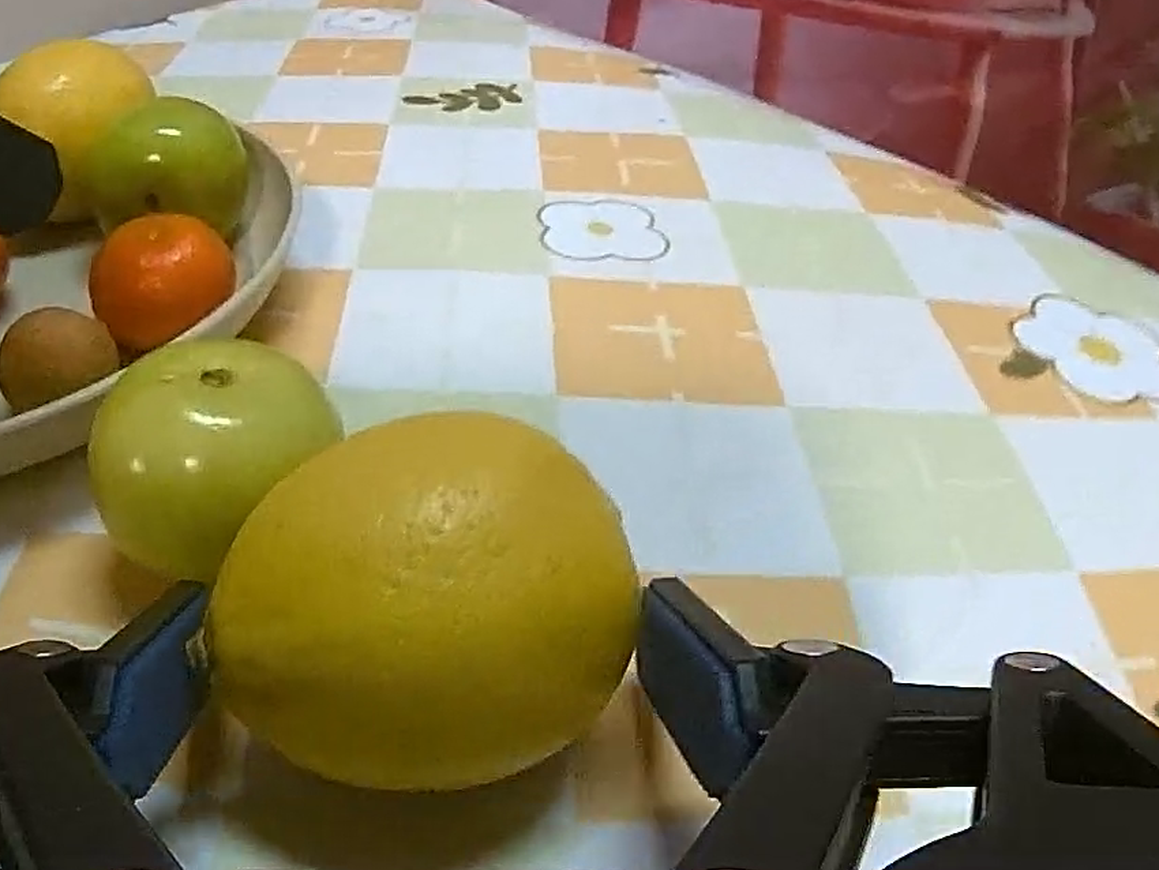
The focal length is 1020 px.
Left/right direction to push the lemon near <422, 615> to the small brown kiwi-like fruit near <57, 351>: left.
Distance to the camera of the lemon, compared with the small brown kiwi-like fruit near <57, 351>: closer.
Moving the lemon over to the green apple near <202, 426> requires a horizontal shift in the frame to the left.
toward the lemon, the camera-relative depth direction for the green apple: closer
